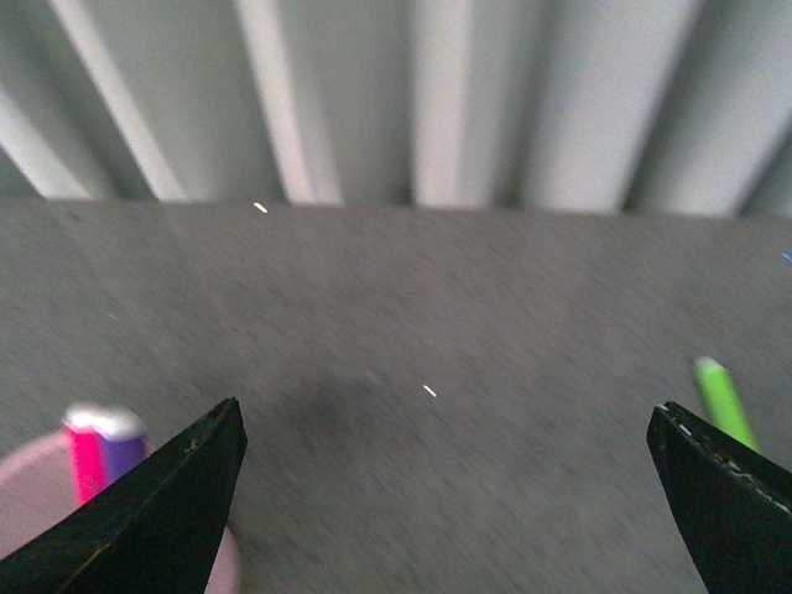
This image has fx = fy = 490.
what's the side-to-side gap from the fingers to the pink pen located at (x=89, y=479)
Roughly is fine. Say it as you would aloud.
five inches to the left
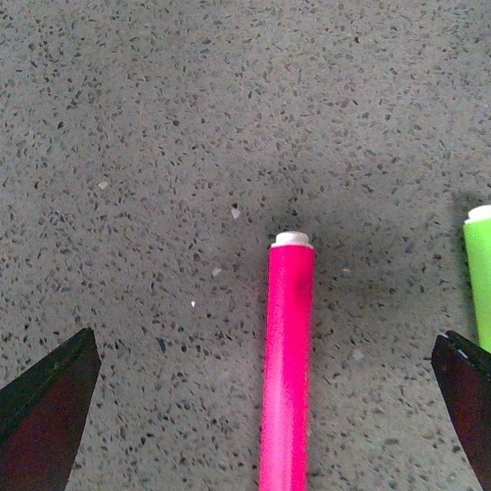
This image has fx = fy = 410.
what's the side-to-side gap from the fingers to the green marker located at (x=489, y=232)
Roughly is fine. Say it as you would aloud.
three inches to the right
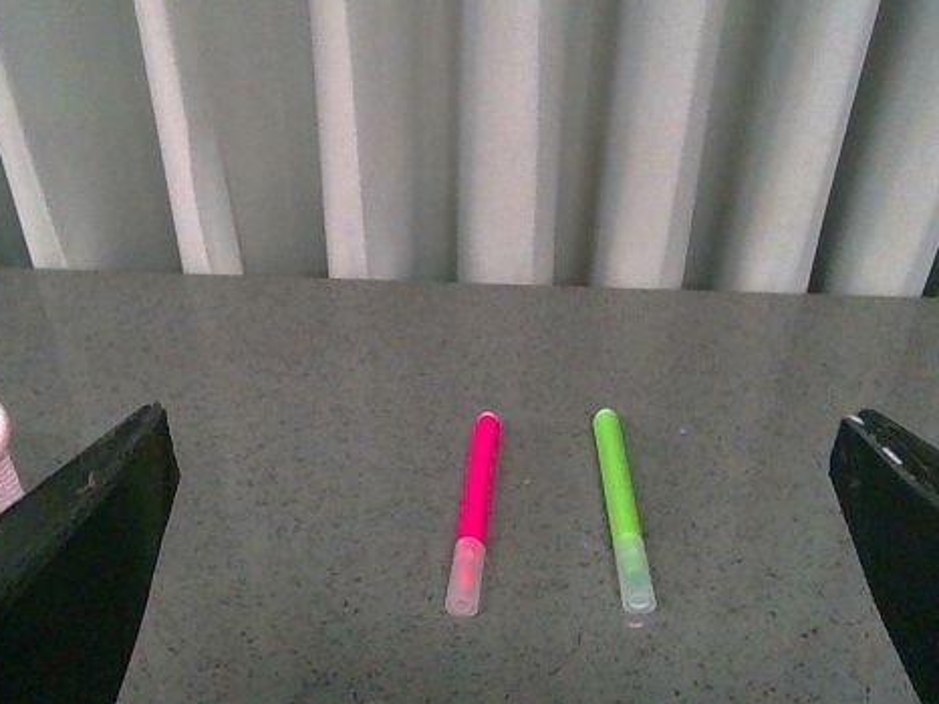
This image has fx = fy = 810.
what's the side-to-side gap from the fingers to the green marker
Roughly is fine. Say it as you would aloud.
four inches to the right
